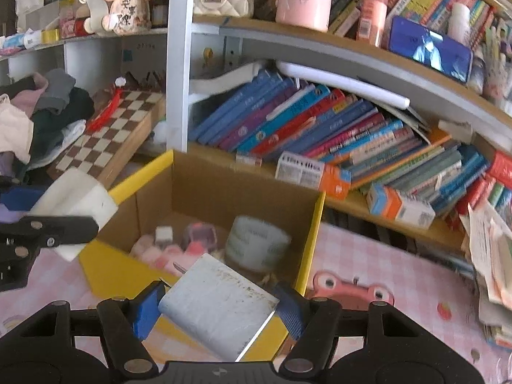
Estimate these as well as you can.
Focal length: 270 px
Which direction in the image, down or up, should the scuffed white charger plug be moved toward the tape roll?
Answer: up
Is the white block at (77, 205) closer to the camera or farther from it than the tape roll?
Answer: closer
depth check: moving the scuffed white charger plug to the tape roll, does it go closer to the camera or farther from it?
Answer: farther
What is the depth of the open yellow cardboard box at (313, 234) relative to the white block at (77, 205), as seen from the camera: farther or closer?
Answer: farther
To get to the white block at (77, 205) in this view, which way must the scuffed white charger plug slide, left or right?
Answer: left
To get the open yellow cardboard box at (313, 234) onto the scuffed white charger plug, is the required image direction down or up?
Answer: down
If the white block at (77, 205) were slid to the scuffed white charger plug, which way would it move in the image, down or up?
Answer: down
